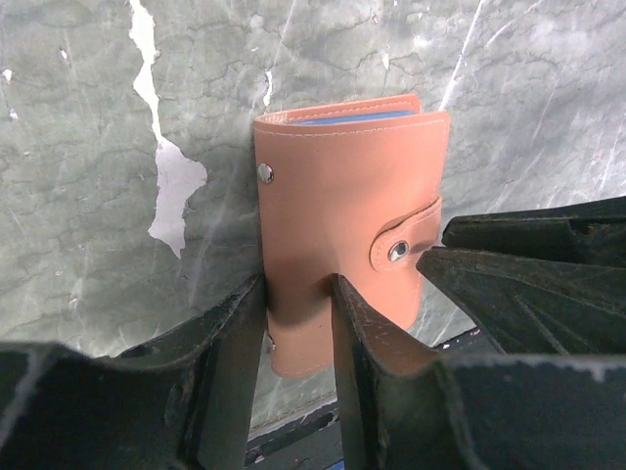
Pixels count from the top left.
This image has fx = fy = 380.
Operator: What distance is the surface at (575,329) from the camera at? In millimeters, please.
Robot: 109
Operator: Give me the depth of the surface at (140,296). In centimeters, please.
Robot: 13.0
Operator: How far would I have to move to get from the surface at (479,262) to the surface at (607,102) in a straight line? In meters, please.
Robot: 0.183
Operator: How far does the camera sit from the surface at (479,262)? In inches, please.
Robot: 5.0
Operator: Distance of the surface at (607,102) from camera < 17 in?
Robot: Yep.
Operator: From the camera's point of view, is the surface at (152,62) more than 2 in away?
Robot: Yep.
